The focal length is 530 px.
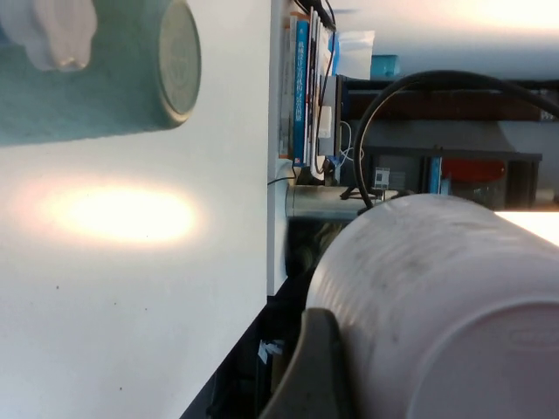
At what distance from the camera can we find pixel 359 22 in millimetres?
970

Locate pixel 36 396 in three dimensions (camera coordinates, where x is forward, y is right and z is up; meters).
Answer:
(0.330, -0.149, -0.112)

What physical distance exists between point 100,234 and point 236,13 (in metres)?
0.375

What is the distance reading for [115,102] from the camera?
0.196 m

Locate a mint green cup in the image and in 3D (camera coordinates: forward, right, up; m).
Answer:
[106, 73], at (0.189, -0.060, 0.051)

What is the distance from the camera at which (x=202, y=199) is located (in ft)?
1.867

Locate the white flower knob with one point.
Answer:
(52, 30)

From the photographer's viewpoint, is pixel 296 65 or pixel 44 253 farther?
pixel 296 65

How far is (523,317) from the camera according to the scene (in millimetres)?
90

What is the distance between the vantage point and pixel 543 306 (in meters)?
0.090

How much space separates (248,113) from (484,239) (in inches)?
24.68

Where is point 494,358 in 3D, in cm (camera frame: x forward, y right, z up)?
(9.1, 3.7, -2.4)

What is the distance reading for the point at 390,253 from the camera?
12.3cm

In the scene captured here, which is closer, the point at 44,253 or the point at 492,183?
the point at 44,253

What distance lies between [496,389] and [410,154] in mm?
1551

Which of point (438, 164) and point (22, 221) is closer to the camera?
point (22, 221)

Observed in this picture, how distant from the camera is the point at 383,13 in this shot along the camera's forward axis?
925 millimetres

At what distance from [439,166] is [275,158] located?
3.048ft

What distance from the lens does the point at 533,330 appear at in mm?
90
